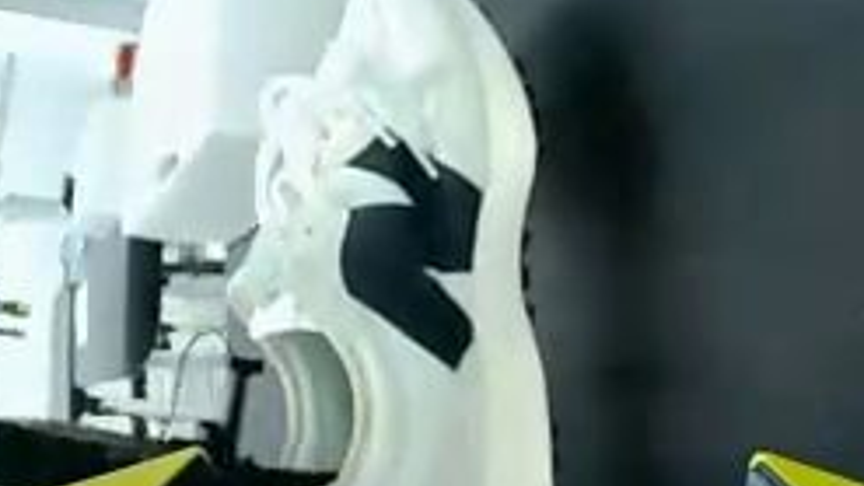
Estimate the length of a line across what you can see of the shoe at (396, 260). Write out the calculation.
Physical size ≈ 12.3 cm
Endpoints: (238, 269), (517, 254)
Size in pixels = √((517 - 238)² + (269 - 254)²) = 279 px
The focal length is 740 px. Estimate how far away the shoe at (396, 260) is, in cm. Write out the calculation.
Distance = focal length · physical size / size in pixels = 740 · 12.3 / 279 = 32.6 cm
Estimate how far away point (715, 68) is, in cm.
33.8
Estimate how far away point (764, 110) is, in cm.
31.4
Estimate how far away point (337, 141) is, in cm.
31.5
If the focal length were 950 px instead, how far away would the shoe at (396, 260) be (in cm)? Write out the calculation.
Distance = focal length · physical size / size in pixels = 950 · 12.3 / 279 = 41.9 cm
